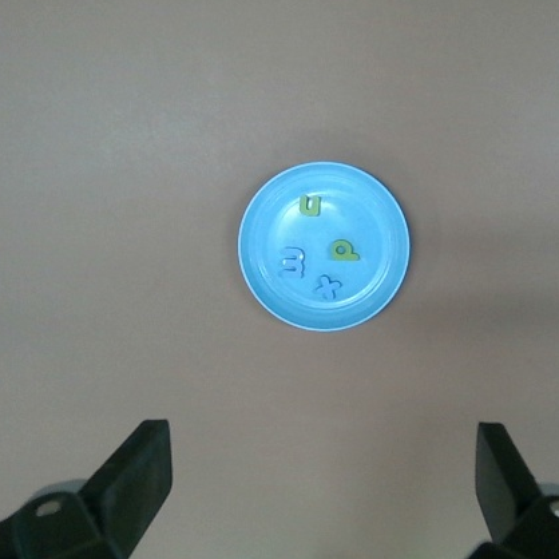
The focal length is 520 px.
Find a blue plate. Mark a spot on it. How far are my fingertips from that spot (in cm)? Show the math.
Where the fingertips would meet: pixel (323, 451), depth ≈ 16.4 cm
Blue plate: pixel (373, 290), depth ≈ 62.7 cm
Ahead = object depth - fingertip depth = 62.7 - 16.4 = 46.3 cm
Right of the fingertips ≈ 3.2 cm
Down from the fingertips ≈ -2.0 cm
Distance = √(ahead² + right² + down²) = √(46.3² + 3.2² + (-2.0)²) = 46.5 cm
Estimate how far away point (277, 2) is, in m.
0.591
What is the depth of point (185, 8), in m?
0.590
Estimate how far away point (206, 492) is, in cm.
67.5
